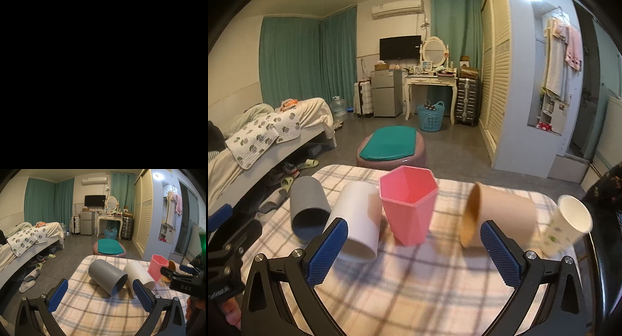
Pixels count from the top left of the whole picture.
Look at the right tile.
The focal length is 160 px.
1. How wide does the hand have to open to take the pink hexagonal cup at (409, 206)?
~0.059 metres
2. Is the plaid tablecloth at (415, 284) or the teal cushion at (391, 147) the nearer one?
the plaid tablecloth
